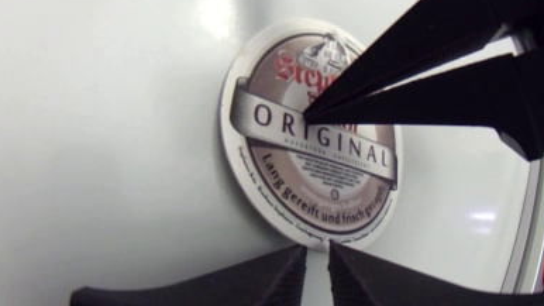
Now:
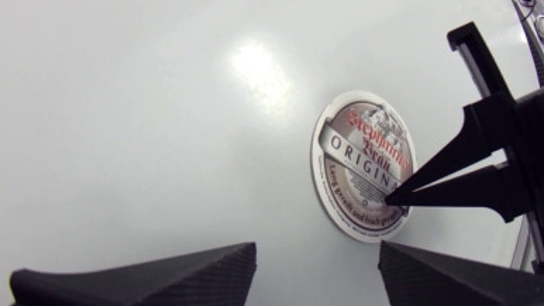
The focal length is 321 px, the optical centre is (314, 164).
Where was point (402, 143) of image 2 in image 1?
hidden
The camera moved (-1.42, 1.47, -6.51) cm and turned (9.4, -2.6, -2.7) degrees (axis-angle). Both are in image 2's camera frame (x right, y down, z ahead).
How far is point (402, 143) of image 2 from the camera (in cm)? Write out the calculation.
Match in image 1: hidden, so can't triangulate
Estimated depth ≈ 23.4 cm
